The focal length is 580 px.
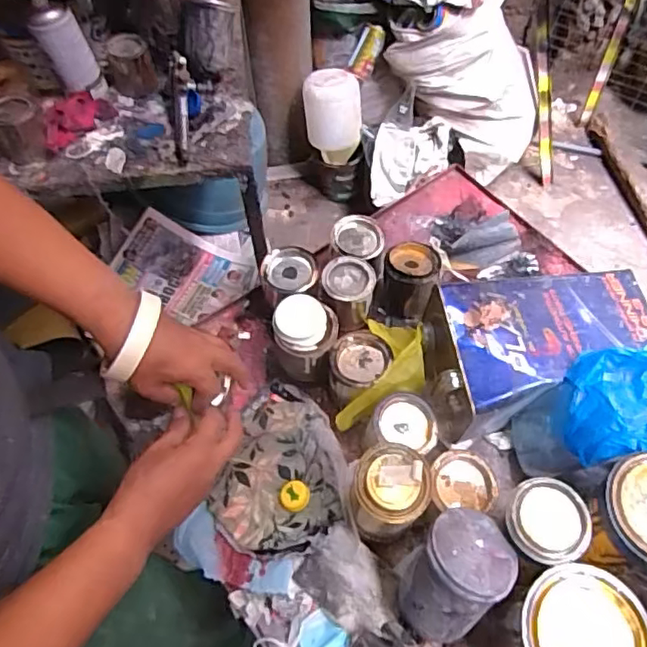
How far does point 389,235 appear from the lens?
87.3 cm

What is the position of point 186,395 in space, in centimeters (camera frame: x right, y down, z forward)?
(-13.9, 6.9, 62.3)

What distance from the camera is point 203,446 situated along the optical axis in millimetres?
576

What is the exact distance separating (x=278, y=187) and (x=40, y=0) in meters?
1.066

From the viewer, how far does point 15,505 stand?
454mm

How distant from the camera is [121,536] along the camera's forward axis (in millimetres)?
513

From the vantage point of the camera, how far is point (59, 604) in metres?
0.454

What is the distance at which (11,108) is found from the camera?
0.849 meters

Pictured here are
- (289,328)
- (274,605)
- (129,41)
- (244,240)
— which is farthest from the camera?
(244,240)

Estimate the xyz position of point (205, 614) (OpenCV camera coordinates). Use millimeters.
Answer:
(-142, 355, 769)

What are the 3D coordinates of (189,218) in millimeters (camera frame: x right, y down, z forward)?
(-301, -252, 1339)

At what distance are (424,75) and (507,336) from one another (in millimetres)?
1159

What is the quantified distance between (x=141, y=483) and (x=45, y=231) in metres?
0.233

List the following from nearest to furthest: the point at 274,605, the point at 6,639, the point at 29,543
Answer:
the point at 6,639 → the point at 29,543 → the point at 274,605

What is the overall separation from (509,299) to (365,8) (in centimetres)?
114.5

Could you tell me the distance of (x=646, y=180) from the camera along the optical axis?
6.024 feet

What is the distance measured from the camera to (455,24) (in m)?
1.392

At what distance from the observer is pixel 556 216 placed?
6.031ft

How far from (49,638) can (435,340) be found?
1.492ft

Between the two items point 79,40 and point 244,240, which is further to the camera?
point 244,240

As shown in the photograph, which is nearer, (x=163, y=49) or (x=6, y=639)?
(x=6, y=639)

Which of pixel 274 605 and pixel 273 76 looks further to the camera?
pixel 273 76

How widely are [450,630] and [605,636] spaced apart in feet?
0.417
